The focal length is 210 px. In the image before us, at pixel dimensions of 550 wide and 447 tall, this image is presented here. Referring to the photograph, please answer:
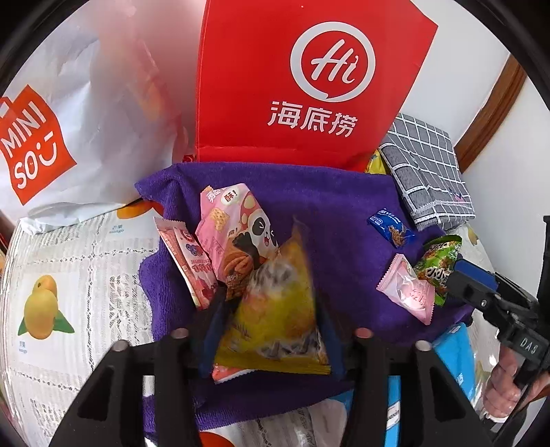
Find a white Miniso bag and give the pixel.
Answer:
(69, 120)

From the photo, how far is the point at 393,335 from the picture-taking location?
6.41 inches

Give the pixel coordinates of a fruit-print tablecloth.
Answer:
(69, 275)

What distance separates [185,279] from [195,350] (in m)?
0.064

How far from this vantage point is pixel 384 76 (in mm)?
141

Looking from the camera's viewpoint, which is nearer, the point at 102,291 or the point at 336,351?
the point at 336,351

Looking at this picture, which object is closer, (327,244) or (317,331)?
(317,331)

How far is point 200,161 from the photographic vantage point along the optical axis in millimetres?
191

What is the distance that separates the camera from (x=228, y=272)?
12.2 cm

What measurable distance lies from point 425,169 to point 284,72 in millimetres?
290

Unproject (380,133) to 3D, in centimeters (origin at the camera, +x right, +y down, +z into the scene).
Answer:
(13.3, -12.8, 21.0)

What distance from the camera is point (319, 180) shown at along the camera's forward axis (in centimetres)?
22.6

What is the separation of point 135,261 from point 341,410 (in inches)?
7.22

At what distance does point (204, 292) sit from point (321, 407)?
0.351 feet

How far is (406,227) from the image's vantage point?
232mm

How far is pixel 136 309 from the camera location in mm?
132

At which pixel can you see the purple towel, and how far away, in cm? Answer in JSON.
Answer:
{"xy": [326, 206], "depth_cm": 23.4}

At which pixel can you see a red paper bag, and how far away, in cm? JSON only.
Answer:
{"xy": [309, 85], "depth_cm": 14.7}

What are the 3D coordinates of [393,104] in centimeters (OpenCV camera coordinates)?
(13.8, -15.1, 17.4)

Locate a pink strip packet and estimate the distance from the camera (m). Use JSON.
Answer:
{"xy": [187, 261], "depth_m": 0.129}

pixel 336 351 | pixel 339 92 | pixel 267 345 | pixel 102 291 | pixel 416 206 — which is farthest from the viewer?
pixel 416 206

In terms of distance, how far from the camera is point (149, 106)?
0.130 metres

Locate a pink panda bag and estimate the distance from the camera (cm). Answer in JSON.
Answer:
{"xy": [240, 226], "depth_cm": 13.0}
